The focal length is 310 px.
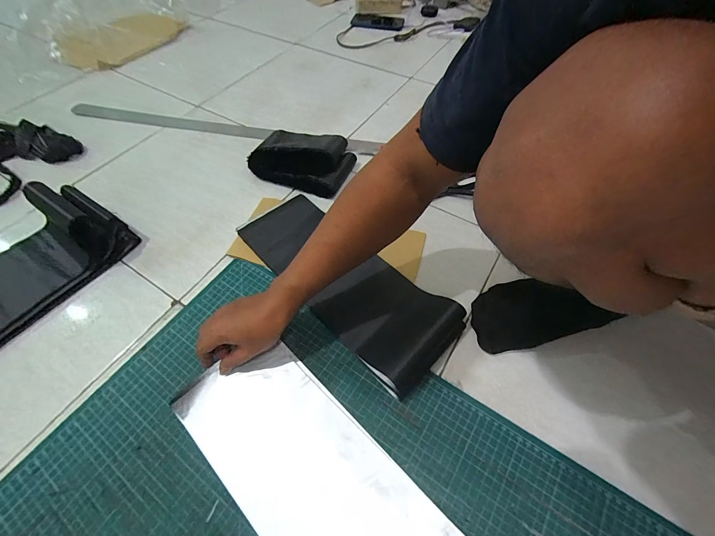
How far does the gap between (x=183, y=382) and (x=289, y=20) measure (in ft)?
3.714

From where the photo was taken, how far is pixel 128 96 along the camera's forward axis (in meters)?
0.765

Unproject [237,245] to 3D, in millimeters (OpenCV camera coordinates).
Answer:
(-206, -39, 532)

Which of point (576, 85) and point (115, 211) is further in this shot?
point (115, 211)

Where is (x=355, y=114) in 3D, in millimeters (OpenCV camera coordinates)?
(-6, -375, 756)

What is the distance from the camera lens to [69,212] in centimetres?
46.9

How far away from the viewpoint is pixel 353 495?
0.379m

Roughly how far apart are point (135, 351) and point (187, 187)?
0.332m

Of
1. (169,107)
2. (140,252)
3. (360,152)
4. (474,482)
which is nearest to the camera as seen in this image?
(474,482)

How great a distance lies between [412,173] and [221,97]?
2.324 ft

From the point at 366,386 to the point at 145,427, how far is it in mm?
284

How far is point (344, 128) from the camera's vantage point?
722mm

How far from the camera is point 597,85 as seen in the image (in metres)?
0.132

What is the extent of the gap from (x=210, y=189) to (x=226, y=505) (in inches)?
20.44

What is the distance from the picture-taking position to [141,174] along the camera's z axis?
635 mm

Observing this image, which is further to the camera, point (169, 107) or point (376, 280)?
point (169, 107)

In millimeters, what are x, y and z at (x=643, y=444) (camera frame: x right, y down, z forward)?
(347, 214, 374)

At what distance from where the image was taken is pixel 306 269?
366 millimetres

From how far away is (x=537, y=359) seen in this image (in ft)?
1.400

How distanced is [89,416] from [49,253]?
0.967 ft

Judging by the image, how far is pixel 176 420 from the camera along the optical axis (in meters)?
0.394

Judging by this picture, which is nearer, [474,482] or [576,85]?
[576,85]

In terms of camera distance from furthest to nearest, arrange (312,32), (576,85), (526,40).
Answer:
(312,32)
(526,40)
(576,85)
